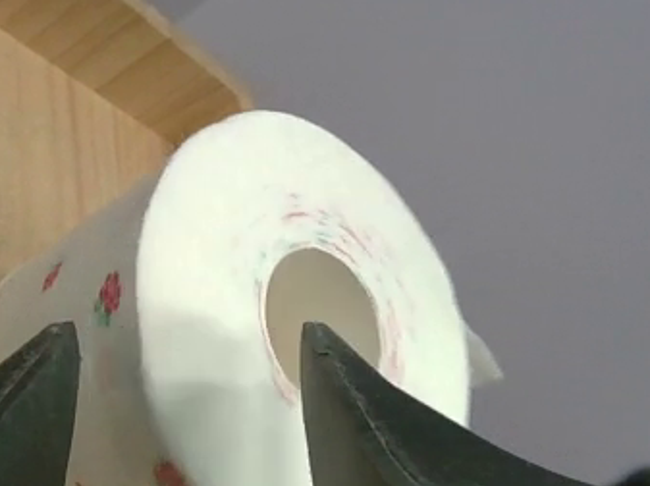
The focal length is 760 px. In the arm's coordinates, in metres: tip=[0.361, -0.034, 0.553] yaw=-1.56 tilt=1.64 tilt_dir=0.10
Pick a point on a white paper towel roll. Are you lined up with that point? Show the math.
White paper towel roll: at (265, 230)
Going straight down, the gripper lands at: (186, 339)
Error right in the picture ≈ 0.008 m
Error up in the picture ≈ 0.027 m
Picture right, in the arm's axes = (cos(yaw), sin(yaw)) = (cos(-1.56), sin(-1.56)) = (0.011, -1.000)
Picture up, in the arm's axes = (-sin(yaw), cos(yaw)) = (1.000, 0.011)
Move = error right * picture right + error up * picture up = 0.008 * (0.011, -1.000) + 0.027 * (1.000, 0.011) = (0.027, -0.008) m
Goal = tip + move = (0.361, -0.034) + (0.027, -0.008) = (0.388, -0.042) m
Length of the move = sqrt(0.027^2 + (-0.008)^2) = 0.028 m
Lined up (within 0.02 m)? 0.028 >= 0.02, so no
